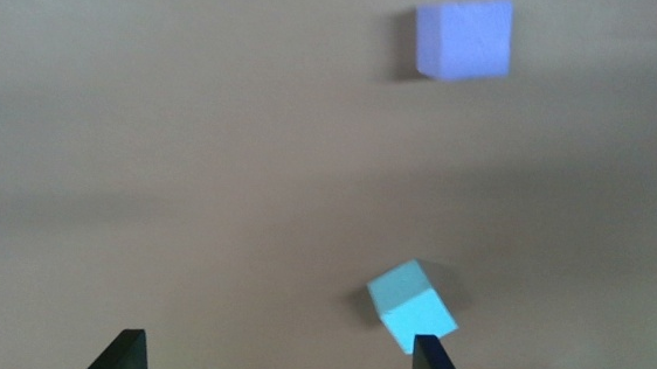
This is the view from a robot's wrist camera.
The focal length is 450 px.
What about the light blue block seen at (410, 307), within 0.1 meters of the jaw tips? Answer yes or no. no
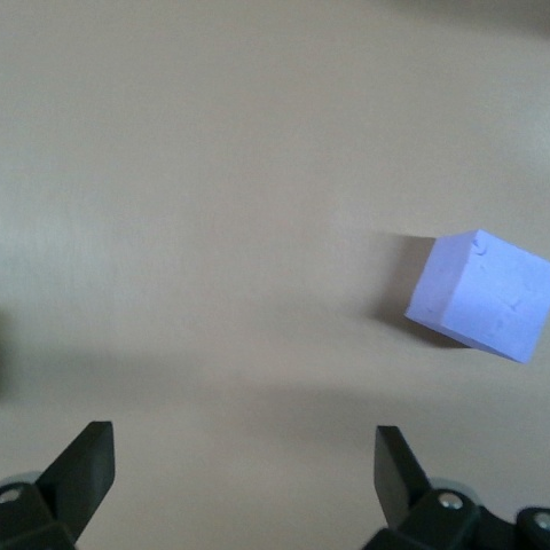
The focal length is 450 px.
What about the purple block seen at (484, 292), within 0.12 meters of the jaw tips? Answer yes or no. no
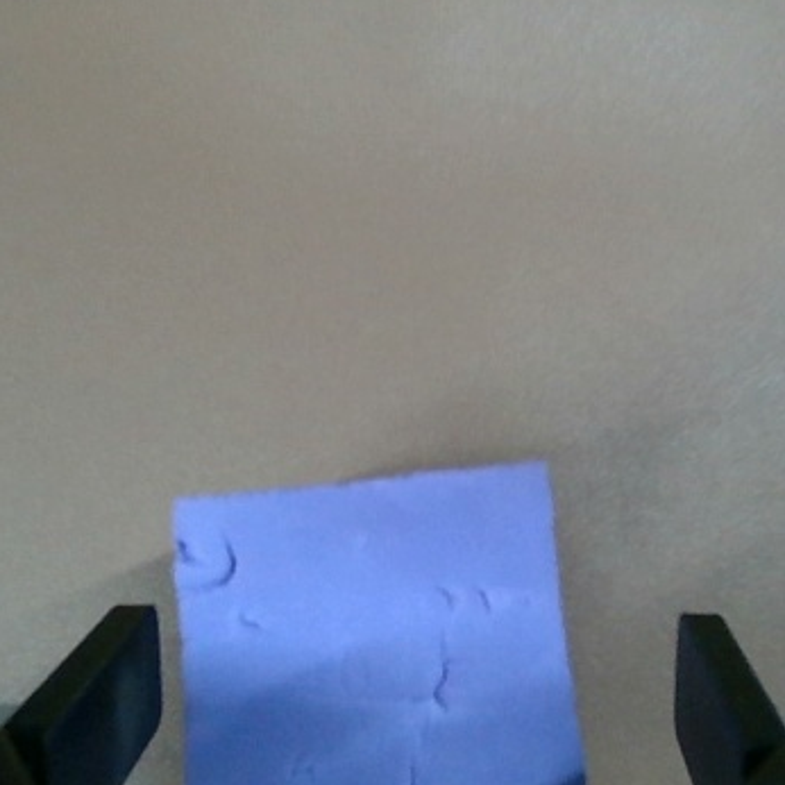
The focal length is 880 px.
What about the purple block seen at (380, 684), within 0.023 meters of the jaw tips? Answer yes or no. no
